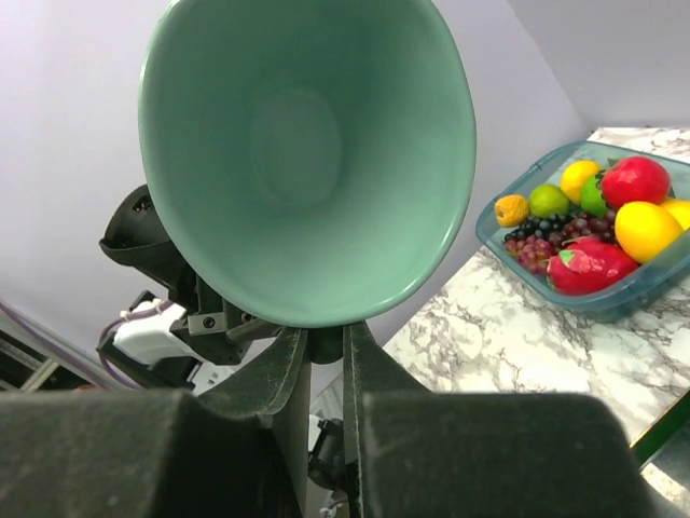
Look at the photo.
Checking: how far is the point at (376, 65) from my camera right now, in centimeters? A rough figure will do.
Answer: 14
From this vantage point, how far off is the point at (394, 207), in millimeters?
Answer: 147
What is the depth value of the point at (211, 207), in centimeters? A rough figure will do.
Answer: 13
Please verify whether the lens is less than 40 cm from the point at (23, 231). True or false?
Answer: False.
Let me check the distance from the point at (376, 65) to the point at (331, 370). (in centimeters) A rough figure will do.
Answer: 87
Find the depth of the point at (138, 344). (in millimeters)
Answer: 473
